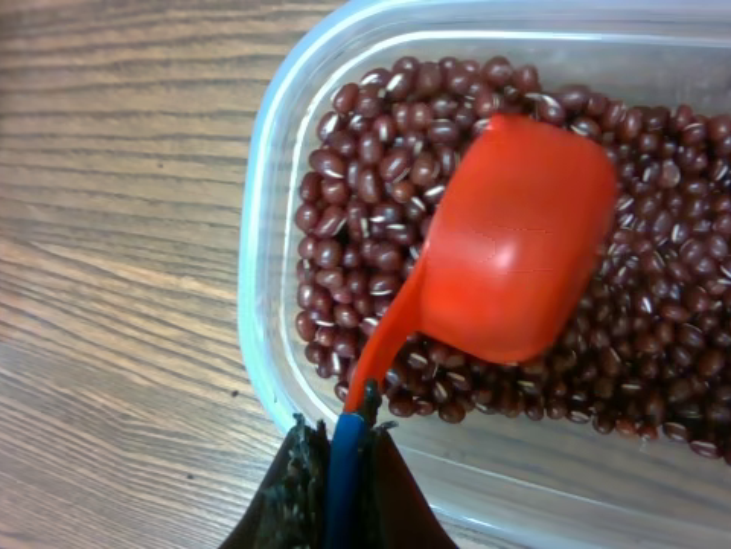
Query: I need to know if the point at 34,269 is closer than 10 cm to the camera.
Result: no
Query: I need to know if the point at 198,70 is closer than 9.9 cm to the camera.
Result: no
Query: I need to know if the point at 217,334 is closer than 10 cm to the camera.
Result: no
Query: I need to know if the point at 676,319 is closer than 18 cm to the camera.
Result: yes
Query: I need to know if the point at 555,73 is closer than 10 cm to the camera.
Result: no
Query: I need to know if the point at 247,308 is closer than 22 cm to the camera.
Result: yes
